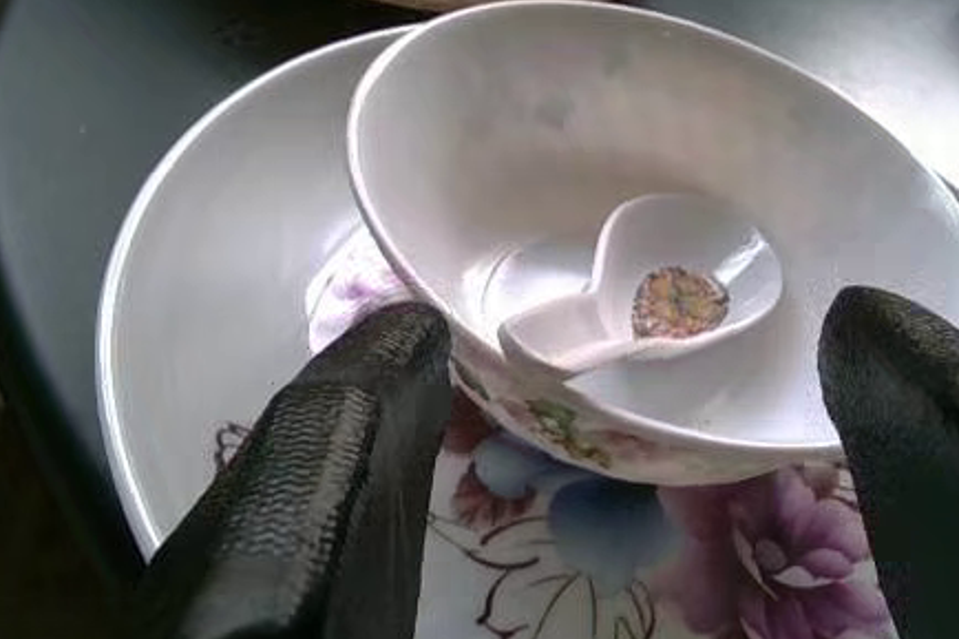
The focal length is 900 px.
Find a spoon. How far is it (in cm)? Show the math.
Position in the image: (686, 273)
Edge pixels: (610, 214), (658, 359)
Apparent size = sqrt((658 - 610)^2 + (359 - 214)^2) = 153 px
Real size ≈ 3.8 cm
Depth = focal length * real size / apparent size = 900 * 3.8 / 153 = 22.4 cm
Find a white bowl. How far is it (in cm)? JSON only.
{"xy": [509, 122], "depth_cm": 22.1}
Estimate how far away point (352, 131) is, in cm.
15.7
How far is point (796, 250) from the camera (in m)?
0.22
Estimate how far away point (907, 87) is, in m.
0.39
